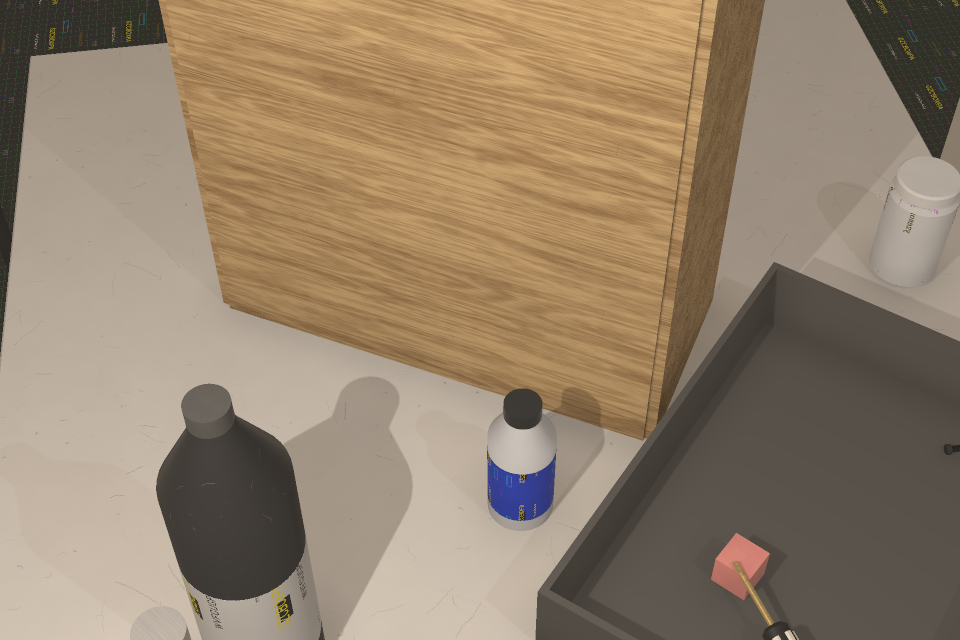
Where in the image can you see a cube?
(747,561)

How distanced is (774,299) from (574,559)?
352mm

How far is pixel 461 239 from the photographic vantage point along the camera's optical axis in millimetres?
1108

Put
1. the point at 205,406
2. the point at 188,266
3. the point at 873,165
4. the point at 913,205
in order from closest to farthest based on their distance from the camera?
1. the point at 205,406
2. the point at 913,205
3. the point at 188,266
4. the point at 873,165

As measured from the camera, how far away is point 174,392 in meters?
1.24

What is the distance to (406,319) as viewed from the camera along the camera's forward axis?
1211mm

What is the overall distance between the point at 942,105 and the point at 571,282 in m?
1.98

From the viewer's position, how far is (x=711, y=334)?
1.28 m

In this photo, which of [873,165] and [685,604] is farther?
[873,165]

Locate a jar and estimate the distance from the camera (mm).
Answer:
(916,221), 1249 mm

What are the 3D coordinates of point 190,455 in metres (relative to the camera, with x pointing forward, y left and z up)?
(0.850, 0.177, -0.083)

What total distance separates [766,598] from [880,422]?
0.21m

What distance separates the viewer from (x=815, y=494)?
3.801ft

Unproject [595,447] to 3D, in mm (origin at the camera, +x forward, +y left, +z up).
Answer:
(1196, -99, -110)

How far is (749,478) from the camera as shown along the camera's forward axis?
46.05 inches

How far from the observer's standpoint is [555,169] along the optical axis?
1012mm

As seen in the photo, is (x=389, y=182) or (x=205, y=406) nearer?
(x=205, y=406)

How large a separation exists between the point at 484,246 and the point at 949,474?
0.44m

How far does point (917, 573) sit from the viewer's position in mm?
1108
